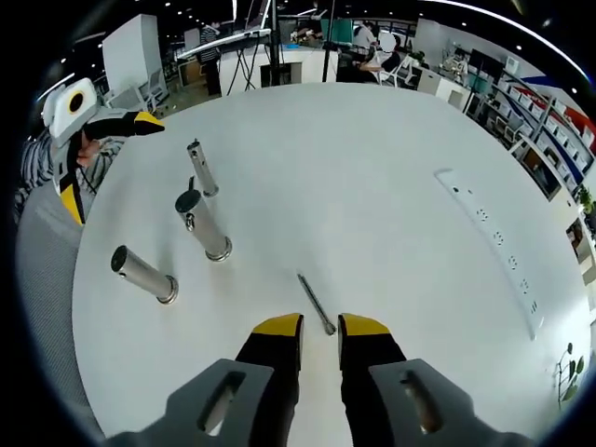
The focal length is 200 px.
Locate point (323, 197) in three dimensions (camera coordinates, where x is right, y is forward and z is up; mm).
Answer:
(14, 197, 30)

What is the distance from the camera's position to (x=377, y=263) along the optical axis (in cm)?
15.8

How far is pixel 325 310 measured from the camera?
135 millimetres

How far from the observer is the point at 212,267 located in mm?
149

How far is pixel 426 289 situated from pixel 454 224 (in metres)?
0.098

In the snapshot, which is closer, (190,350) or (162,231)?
(190,350)

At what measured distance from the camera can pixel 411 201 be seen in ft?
0.659

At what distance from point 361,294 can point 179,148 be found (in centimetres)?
33.3

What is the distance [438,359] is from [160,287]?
22.9 centimetres

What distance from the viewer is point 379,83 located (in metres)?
1.706

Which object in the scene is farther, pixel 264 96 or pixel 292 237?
pixel 264 96

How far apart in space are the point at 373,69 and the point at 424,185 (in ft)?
7.410

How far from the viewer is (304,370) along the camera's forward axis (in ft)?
0.359

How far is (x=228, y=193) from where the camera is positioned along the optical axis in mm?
196

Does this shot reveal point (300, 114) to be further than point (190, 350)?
Yes

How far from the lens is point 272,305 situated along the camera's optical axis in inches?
5.33

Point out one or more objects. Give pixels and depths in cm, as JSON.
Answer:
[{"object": "loose cotter pin", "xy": [314, 298], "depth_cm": 13.8}]

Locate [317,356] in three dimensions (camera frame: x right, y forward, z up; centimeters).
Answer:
(0.5, 11.6, -8.9)
